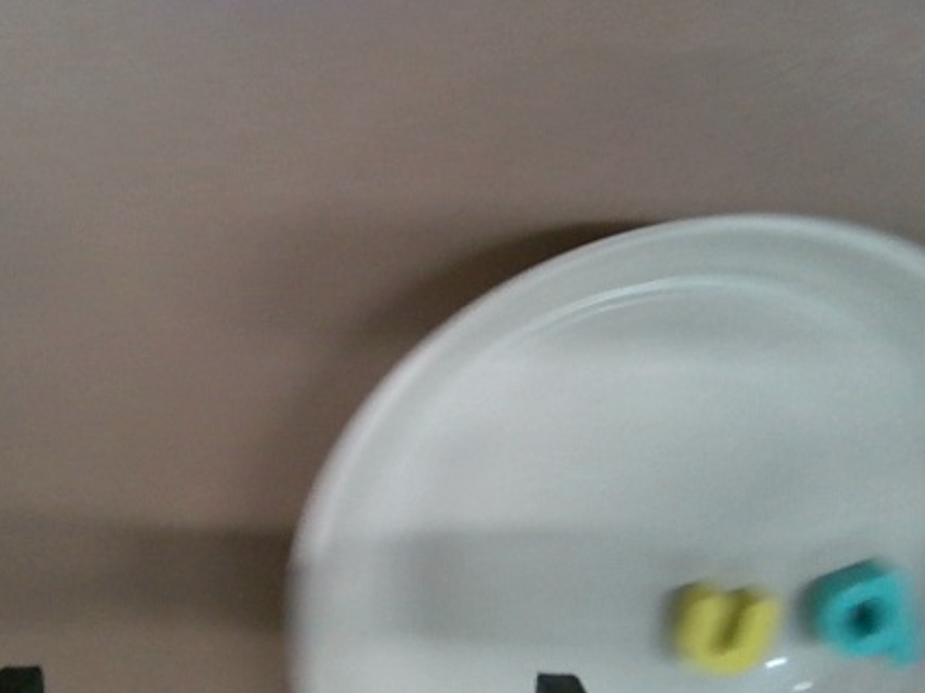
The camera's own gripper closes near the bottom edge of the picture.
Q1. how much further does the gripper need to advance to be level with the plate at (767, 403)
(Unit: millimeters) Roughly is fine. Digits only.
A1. 57

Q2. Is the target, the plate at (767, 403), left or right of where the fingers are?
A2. right

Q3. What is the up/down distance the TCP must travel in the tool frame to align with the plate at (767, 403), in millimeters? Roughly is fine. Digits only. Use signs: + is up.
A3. +49

